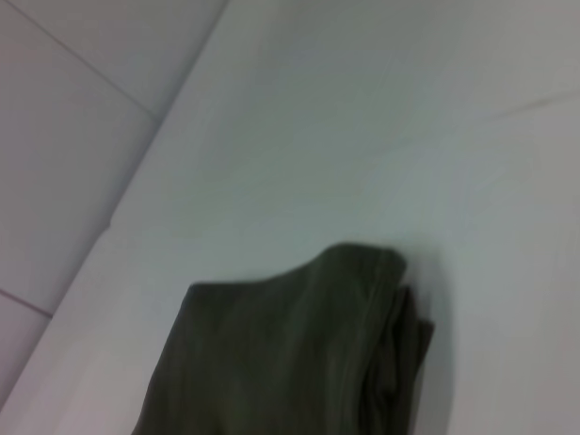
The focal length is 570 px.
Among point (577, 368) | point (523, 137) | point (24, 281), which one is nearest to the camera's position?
point (577, 368)

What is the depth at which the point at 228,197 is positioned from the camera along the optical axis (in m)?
0.655

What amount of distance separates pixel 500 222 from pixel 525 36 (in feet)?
0.572

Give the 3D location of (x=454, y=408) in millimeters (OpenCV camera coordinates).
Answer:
(88, 102, 306)

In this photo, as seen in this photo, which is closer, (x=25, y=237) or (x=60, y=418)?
(x=60, y=418)

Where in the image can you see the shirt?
(302, 358)

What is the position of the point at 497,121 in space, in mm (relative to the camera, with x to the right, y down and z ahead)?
(148, -68, 407)

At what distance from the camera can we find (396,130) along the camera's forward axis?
49.0cm

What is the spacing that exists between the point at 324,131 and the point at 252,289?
0.187 meters

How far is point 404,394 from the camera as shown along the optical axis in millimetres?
326

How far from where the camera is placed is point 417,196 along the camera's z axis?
1.386 feet

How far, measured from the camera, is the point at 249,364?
0.430 m

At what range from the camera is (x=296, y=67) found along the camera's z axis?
0.723 m

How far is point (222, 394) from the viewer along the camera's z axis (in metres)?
0.438

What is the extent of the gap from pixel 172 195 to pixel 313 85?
0.257m

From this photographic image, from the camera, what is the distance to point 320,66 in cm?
67.4

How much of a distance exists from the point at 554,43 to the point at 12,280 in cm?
76.8
